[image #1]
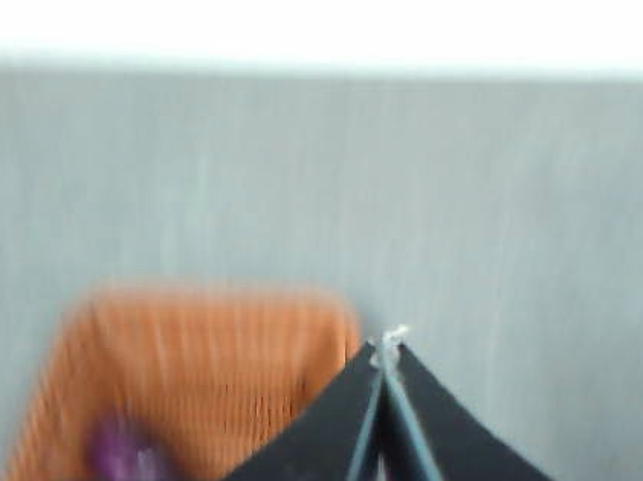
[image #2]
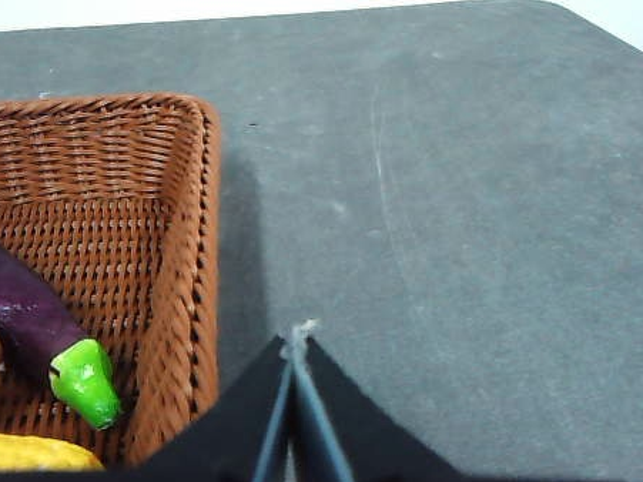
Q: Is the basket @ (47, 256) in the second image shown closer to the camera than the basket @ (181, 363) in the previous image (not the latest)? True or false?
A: True
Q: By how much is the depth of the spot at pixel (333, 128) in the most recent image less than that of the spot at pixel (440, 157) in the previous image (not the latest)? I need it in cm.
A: 18.5 centimetres
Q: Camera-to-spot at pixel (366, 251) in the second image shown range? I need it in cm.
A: 35.5 centimetres
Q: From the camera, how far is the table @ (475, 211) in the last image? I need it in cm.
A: 38.6 centimetres
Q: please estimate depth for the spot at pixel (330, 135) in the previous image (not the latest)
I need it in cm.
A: 68.4 centimetres
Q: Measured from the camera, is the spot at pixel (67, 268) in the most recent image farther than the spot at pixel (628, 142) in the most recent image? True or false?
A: False
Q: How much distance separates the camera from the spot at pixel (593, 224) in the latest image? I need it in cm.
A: 37.5 centimetres
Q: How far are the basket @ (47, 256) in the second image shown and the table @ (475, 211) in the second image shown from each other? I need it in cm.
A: 24.3 centimetres
